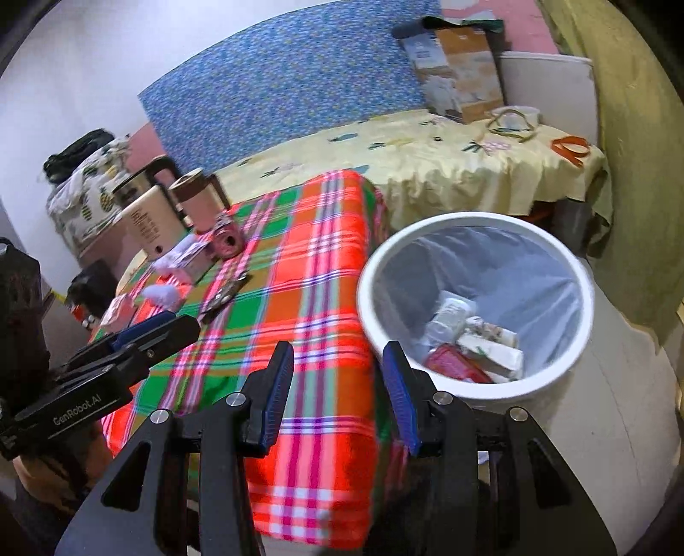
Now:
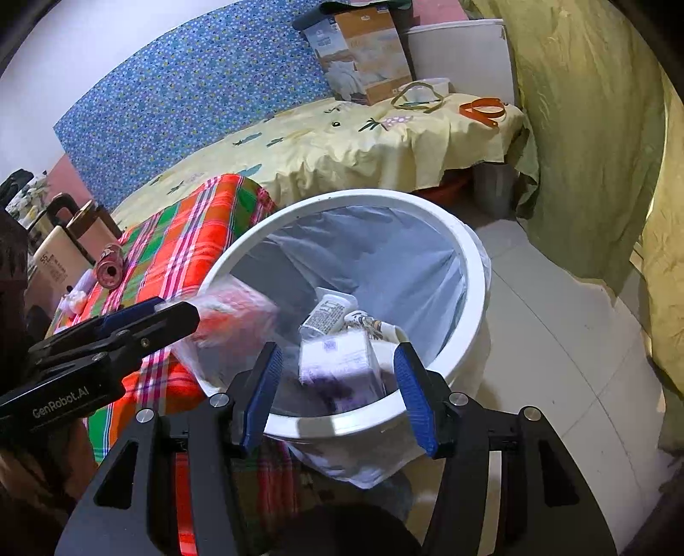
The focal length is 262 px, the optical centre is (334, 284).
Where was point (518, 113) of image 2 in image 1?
[600, 156]
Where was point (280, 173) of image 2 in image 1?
[392, 178]
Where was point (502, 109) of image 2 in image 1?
[587, 150]
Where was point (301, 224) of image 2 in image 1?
[445, 234]
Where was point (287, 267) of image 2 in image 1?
[427, 268]
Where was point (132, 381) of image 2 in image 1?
hidden
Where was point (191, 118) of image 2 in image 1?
[286, 108]
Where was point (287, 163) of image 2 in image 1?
[397, 170]
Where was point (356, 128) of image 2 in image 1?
[458, 147]
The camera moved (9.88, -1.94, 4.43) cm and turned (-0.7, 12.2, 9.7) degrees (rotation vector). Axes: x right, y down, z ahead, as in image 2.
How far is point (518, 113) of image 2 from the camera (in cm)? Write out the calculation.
Same point in image 1: (600, 156)
Lens distortion: too large to triangulate
Depth by eye ≈ 55.9 cm
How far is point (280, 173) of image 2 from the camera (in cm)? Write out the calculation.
Same point in image 1: (392, 178)
Lens distortion: too large to triangulate
Depth by eye ≈ 58.2 cm
